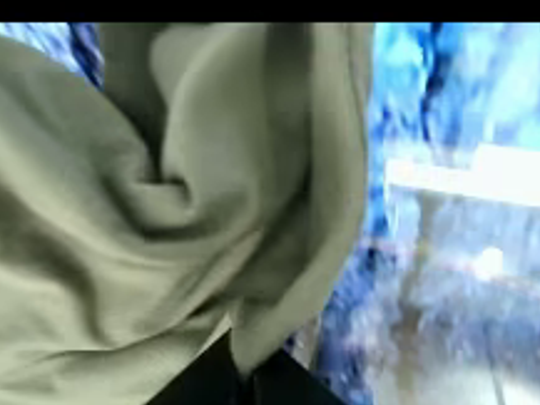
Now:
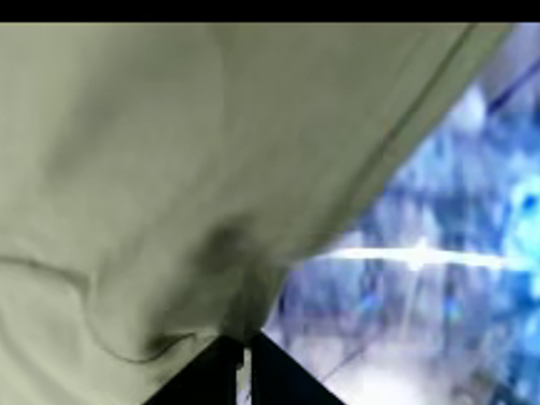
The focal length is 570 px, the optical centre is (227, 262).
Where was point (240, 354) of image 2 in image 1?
on the gripper
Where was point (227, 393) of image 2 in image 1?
on the gripper
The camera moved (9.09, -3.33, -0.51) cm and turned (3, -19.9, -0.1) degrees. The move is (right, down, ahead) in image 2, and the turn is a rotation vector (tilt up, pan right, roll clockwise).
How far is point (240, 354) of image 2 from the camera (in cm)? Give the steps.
Match in image 1: it moves with the camera, so can't triangulate
Estimated depth ≈ 14.5 cm
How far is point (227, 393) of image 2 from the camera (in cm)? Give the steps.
Match in image 1: it moves with the camera, so can't triangulate
Estimated depth ≈ 12.3 cm
